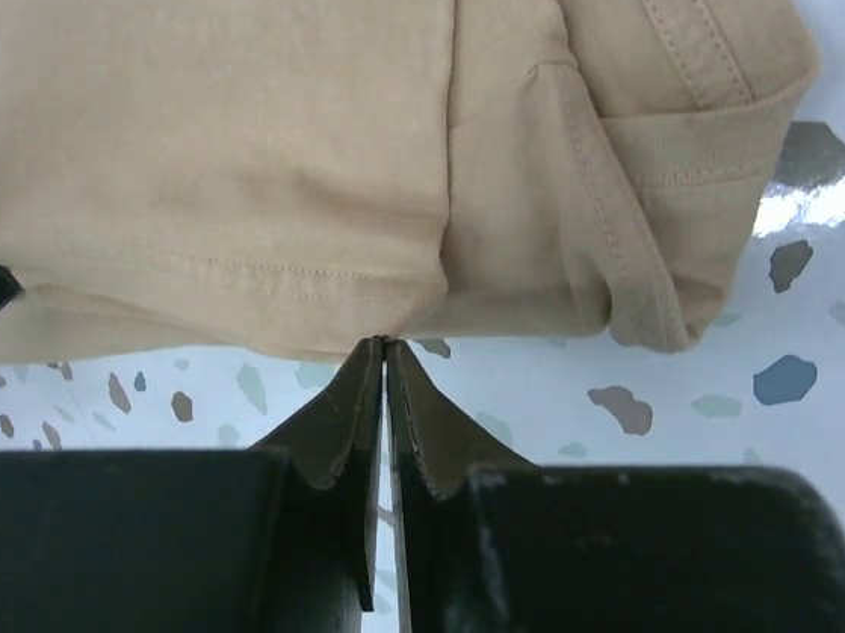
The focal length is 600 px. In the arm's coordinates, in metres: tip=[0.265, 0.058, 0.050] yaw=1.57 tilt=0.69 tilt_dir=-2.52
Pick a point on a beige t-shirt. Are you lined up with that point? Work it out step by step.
Beige t-shirt: at (297, 133)
Going straight down, the gripper lands at: (417, 320)
Gap right in the picture ≈ -0.040 m
Gap up in the picture ≈ 0.050 m
Picture right, in the arm's axes = (cos(yaw), sin(yaw)) = (cos(1.57), sin(1.57)) = (0.001, 1.000)
Picture up, in the arm's axes = (-sin(yaw), cos(yaw)) = (-1.000, 0.001)
Move = gap right · picture right + gap up · picture up = -0.040 · (0.001, 1.000) + 0.050 · (-1.000, 0.001) = (-0.050, -0.040) m
Goal = tip + move = (0.265, 0.058) + (-0.050, -0.040) = (0.215, 0.018) m
Distance to move = √((-0.050)² + (-0.040)²) = 0.064 m
Lined up (within 0.02 m)? 0.064 ≥ 0.02, so no
